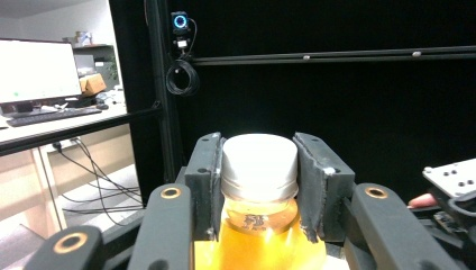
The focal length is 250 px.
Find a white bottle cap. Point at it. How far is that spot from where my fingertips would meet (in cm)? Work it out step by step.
Where the fingertips would meet: at (259, 151), depth ≈ 11.4 cm
White bottle cap: at (259, 154), depth ≈ 8.0 cm
Forward = object depth - fingertip depth = 8.0 - 11.4 = -3.4 cm
Right of the fingertips ≈ -0.3 cm
Down from the fingertips ≈ -0.1 cm
Straight-line distance = √(forward² + right² + down²) = √((-3.4)² + (-0.3)² + (-0.1)²) = 3.4 cm
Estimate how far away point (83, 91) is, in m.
1.712
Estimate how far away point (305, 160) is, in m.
0.084
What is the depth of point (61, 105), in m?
1.651
